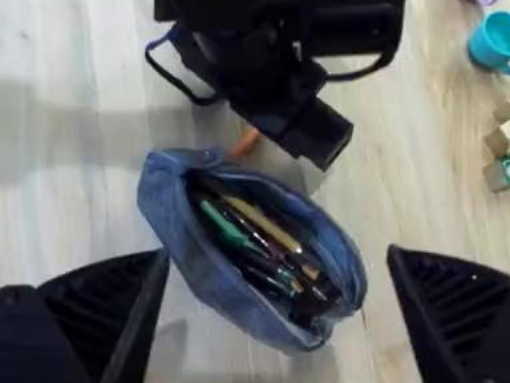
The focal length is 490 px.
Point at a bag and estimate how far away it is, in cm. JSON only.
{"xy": [221, 287], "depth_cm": 38.9}
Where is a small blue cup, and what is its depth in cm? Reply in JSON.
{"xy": [498, 37], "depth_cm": 56.6}
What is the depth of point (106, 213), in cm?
45.8
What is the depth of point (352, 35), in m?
0.286
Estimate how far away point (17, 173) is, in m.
0.451
